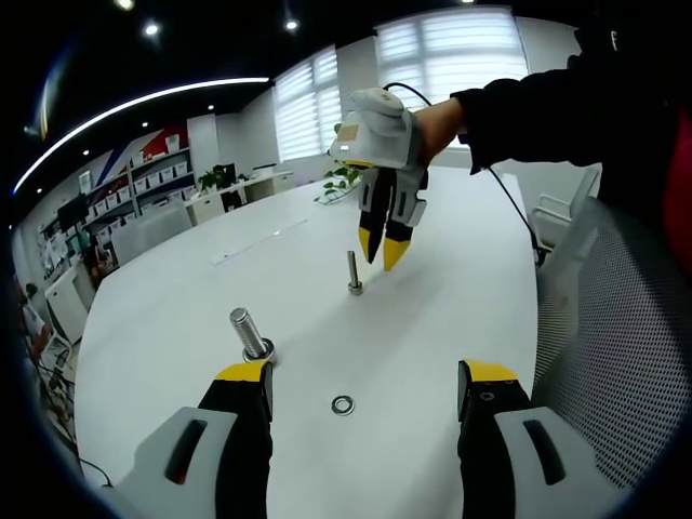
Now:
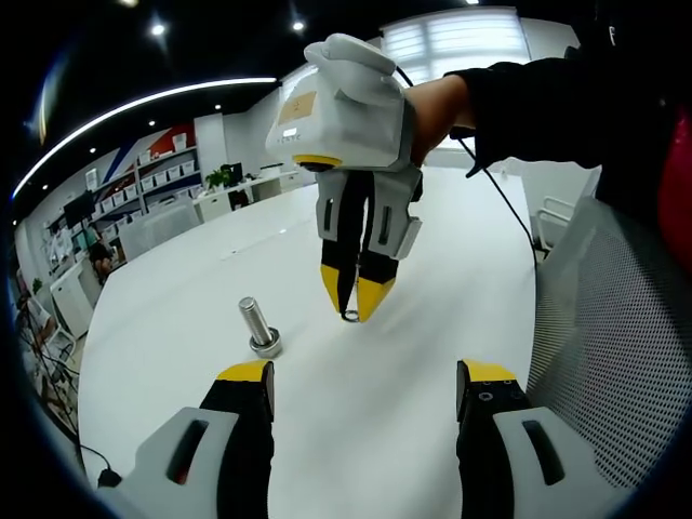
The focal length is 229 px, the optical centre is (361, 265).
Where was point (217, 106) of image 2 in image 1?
[211, 106]
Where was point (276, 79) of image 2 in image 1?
[268, 79]
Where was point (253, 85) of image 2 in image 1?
[246, 85]
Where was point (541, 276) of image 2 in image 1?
[543, 277]
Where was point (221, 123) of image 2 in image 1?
[214, 124]
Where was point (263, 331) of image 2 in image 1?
[256, 343]
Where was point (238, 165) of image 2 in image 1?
[231, 166]
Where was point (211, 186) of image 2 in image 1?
[204, 187]
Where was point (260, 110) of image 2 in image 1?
[252, 111]
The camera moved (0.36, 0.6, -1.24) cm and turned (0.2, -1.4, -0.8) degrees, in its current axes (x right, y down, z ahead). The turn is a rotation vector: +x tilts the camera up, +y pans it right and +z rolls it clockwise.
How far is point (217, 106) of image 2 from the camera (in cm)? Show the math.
In image 1: (211, 106)
Lens distortion: too large to triangulate
Estimated depth: about 361.0 cm
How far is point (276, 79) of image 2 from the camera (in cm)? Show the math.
In image 1: (268, 79)
Lens distortion: too large to triangulate
Estimated depth: about 329.0 cm
